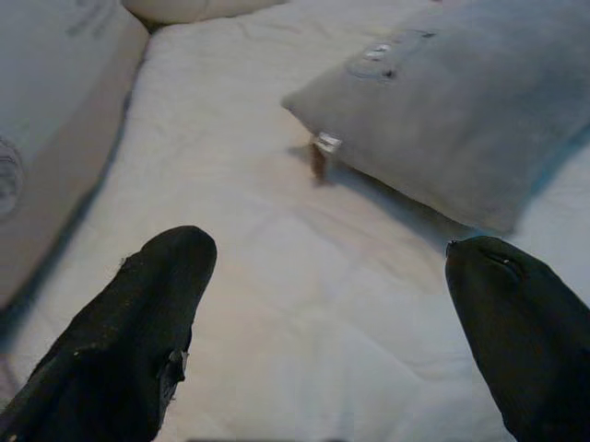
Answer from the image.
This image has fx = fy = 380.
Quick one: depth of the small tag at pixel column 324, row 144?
approx. 380 millimeters

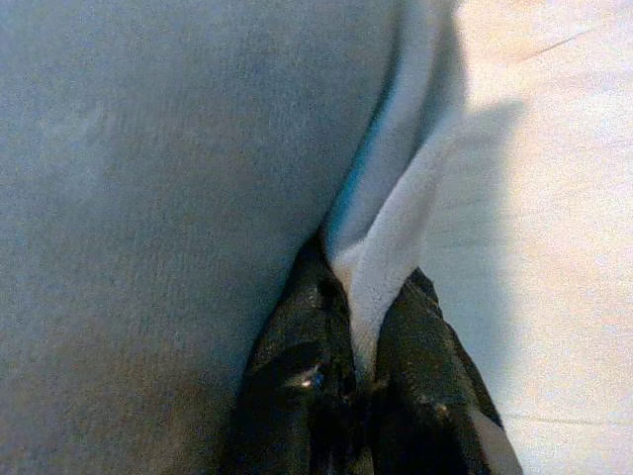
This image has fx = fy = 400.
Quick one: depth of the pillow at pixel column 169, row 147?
approx. 66 millimeters

